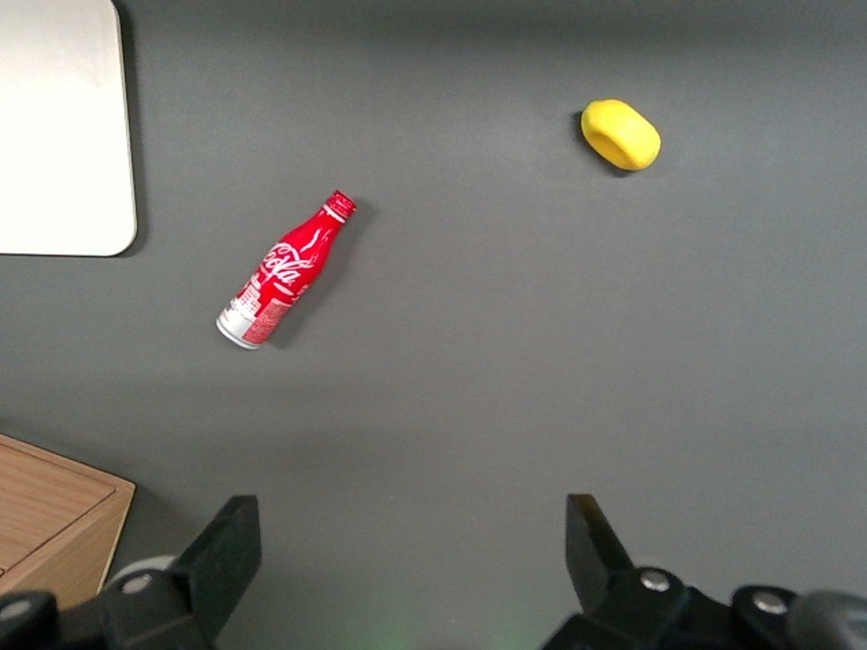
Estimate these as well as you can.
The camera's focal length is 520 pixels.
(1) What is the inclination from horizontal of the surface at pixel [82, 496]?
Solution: 88 degrees
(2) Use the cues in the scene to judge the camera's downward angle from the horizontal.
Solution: 80 degrees
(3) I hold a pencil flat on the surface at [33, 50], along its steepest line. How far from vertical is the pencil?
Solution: 90 degrees
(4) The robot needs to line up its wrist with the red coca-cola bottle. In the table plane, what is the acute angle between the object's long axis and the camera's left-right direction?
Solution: 49 degrees
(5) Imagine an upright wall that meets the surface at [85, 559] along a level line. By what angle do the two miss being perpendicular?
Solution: 89 degrees
